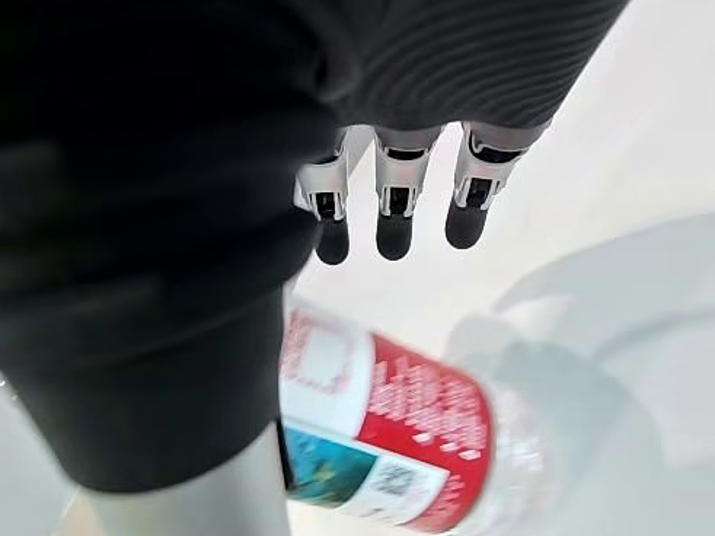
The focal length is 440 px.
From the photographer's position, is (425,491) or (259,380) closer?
(259,380)

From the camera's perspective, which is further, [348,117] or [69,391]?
[348,117]

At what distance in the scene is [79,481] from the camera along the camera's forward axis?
0.064m

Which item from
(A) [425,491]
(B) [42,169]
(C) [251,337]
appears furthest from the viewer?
(A) [425,491]

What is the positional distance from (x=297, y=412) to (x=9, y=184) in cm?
10.2

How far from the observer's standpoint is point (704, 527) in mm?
133

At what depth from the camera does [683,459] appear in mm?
144

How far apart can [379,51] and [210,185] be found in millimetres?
32

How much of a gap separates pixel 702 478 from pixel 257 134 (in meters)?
0.174

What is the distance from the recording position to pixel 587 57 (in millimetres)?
72

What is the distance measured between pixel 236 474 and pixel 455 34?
74 mm

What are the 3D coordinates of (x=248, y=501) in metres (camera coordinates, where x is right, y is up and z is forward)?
(-0.018, -0.039, 0.073)

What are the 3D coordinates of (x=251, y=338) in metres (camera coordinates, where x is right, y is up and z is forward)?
(-0.015, -0.010, 0.063)

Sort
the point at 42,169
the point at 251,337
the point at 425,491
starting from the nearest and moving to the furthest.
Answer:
the point at 42,169, the point at 251,337, the point at 425,491

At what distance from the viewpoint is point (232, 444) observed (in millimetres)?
68

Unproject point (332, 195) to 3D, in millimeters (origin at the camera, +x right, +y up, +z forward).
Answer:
(-8, 24, 150)

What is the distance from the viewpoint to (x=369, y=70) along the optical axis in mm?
67

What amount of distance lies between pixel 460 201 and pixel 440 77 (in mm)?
80

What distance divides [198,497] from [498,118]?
8.5 cm

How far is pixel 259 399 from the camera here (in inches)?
2.74

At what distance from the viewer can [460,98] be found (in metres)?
0.078

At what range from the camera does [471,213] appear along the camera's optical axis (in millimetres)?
150
